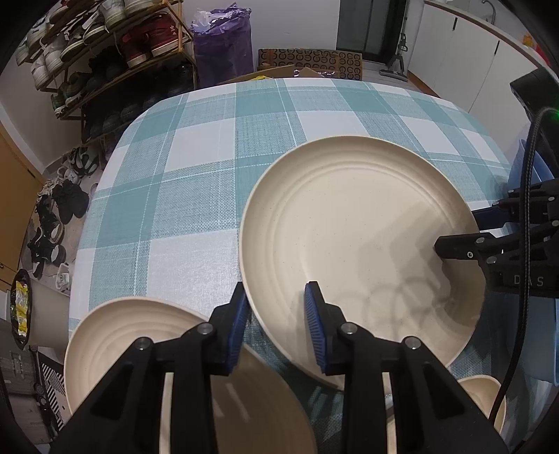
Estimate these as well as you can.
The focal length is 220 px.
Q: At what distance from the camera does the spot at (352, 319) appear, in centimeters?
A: 12.7
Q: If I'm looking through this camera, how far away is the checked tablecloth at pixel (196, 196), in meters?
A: 0.178
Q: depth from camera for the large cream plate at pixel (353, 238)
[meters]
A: 0.154
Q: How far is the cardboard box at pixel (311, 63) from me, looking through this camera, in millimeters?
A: 735
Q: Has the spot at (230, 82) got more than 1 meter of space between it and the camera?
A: No
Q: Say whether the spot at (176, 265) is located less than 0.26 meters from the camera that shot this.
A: Yes
